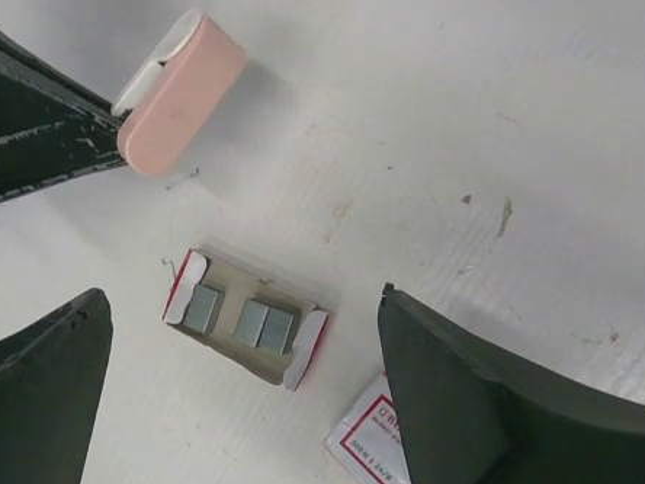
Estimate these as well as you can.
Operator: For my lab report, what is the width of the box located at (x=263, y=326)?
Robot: About 4.0 centimetres.
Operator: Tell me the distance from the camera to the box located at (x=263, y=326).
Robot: About 25.4 centimetres.
